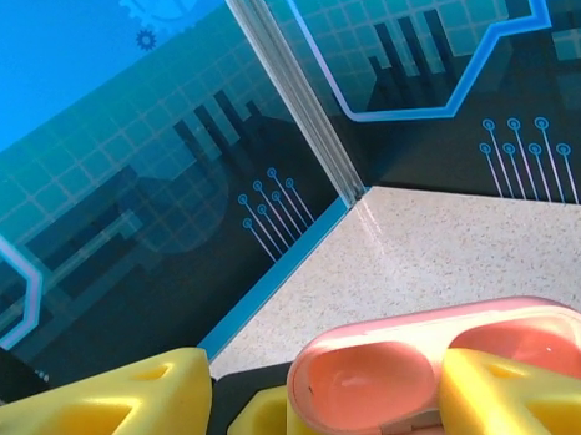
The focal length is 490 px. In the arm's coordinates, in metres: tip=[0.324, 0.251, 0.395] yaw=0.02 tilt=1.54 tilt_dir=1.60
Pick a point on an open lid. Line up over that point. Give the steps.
Open lid: at (441, 367)
Where the gripper would land: (335, 386)
Offset right in the picture: about 0.021 m
Offset up in the picture: about 0.000 m
Picture right, in the arm's axes = (cos(yaw), sin(yaw)) = (cos(0.02), sin(0.02)) = (1.000, 0.020)
Picture up, in the arm's axes = (-sin(yaw), cos(yaw)) = (-0.020, 1.000)
Move = offset right * picture right + offset up * picture up = 0.021 * (1.000, 0.020) + 0.000 * (-0.020, 1.000) = (0.021, 0.000) m
Target = tip + move = (0.324, 0.251) + (0.021, 0.000) = (0.345, 0.251) m
Length of the move = sqrt(0.021^2 + 0.000^2) = 0.021 m
Lined up to begin with (within 0.02 m)? 0.021 >= 0.02, so no
